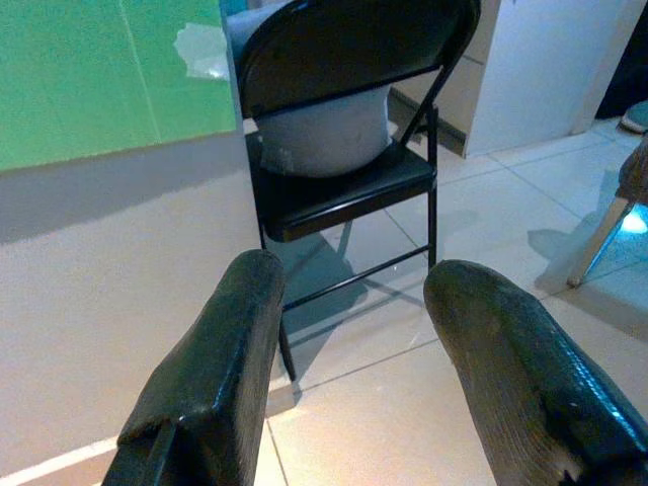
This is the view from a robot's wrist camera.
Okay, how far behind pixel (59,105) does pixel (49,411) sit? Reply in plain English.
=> About 252 millimetres.
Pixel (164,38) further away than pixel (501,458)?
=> Yes
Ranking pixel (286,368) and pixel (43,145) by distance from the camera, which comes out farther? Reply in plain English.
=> Pixel (286,368) is the more distant one.
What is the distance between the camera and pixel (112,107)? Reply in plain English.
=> Roughly 368 millimetres from the viewpoint.
